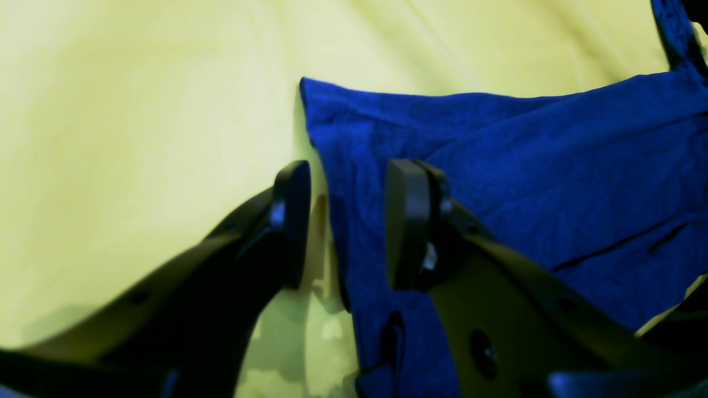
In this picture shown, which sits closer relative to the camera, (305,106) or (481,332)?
(481,332)

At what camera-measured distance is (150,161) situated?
0.148 metres

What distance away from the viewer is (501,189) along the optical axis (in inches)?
8.71

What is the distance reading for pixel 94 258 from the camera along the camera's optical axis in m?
0.139

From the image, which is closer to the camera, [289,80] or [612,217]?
[289,80]

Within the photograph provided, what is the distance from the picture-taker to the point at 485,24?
226mm

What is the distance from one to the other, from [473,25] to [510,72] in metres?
0.046

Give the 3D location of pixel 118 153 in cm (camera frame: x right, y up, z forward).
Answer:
(-11.6, 2.3, 14.3)

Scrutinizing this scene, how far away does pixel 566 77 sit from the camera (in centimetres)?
25.6

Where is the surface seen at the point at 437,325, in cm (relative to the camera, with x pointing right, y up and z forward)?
(4.9, -7.7, 18.9)

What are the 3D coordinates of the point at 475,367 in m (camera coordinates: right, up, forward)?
(0.030, -0.043, 0.077)

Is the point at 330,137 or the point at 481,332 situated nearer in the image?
the point at 481,332

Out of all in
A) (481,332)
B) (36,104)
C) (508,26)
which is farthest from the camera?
(508,26)

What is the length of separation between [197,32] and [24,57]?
75 millimetres

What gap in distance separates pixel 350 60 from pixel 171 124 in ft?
0.354

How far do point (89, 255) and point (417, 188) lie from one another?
153mm

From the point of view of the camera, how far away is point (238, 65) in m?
0.164

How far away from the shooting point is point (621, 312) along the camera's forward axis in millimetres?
246

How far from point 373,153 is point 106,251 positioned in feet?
0.475

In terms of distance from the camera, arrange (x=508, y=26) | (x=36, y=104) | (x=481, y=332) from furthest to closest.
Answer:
(x=508, y=26) > (x=36, y=104) > (x=481, y=332)

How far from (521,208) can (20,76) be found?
11.68 inches

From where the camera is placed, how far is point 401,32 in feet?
0.656

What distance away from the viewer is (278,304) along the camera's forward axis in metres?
0.165
